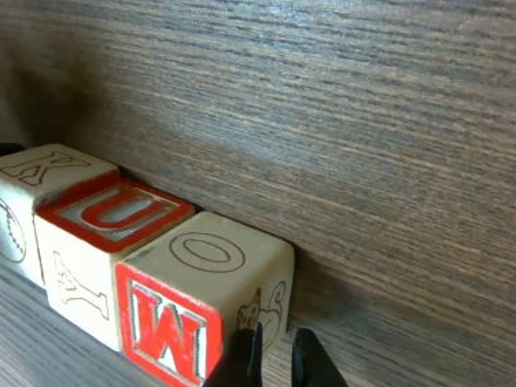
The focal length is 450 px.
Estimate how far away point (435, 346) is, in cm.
10.0
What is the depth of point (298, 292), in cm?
11.5
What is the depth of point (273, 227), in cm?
11.2
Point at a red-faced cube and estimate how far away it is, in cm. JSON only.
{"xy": [104, 220], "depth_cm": 11.1}
